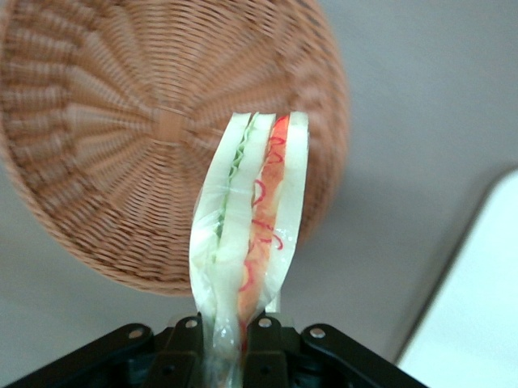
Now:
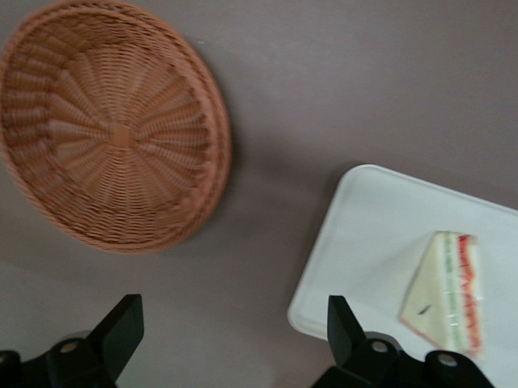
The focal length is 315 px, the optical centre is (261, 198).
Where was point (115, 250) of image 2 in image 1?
[155, 291]
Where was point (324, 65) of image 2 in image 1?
[484, 16]
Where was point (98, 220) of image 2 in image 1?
[130, 245]
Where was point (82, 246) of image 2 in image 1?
[103, 279]
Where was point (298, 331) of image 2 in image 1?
out of view
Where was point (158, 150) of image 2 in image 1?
hidden
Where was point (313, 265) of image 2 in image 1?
[435, 312]
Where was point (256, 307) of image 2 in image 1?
hidden
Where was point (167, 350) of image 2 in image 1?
out of view
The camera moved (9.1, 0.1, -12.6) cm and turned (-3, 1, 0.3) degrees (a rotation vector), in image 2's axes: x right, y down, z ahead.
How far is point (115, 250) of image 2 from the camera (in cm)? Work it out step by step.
In image 1: (155, 291)
Lens distortion: small
With the camera's turn undone = (155, 291) rotated by (3, -1, -0.3) degrees = (151, 274)
Parallax in x = 151 - 115 = 36 px
Pixels from centre = 151 - 261 = -110 px
Depth = (focal length * move right - pixels from centre * move ahead) / parallax = (315 * 9.1 - (-110) * (-12.6)) / 36 = (2866.5 - 1386) / 36 = 1480.5 / 36 = 41.1 cm
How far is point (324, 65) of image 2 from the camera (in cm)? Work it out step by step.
In image 1: (484, 16)
Lens distortion: small
With the camera's turn undone = (484, 16) rotated by (3, -1, -0.3) degrees = (482, -5)
Parallax in x = 482 - 324 = 158 px
Pixels from centre = 482 - 261 = 221 px
Depth = (focal length * move right - pixels from centre * move ahead) / parallax = (315 * 9.1 - 221 * (-12.6)) / 158 = (2866.5 - (-2784.6)) / 158 = 5651.1 / 158 = 35.8 cm
